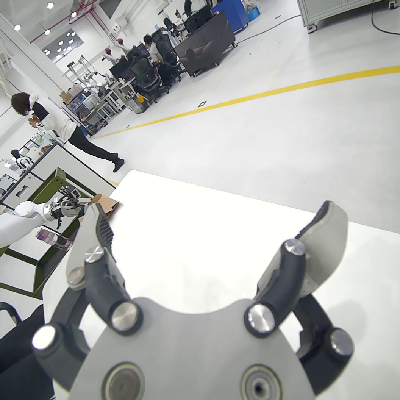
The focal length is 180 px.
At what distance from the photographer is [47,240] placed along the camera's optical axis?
0.90 metres

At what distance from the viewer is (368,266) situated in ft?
0.67

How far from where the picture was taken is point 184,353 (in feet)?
0.17

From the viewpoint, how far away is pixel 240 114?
176.1cm

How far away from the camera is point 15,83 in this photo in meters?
3.57

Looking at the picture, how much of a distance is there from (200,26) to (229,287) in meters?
3.34

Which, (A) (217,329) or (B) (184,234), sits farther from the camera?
(B) (184,234)

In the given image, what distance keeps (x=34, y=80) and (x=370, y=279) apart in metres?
5.37

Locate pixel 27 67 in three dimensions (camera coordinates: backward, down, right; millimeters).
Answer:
(-3165, -2654, -3481)

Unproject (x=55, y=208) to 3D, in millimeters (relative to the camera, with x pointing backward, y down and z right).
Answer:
(-681, 31, -560)

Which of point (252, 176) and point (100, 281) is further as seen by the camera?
point (252, 176)

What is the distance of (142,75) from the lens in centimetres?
294.7

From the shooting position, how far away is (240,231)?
337 mm

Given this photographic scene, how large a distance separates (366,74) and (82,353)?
1.93 meters

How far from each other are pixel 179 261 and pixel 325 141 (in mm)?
1167

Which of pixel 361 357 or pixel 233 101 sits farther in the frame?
pixel 233 101

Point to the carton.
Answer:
[107,204]

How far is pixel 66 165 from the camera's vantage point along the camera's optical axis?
53.36 inches
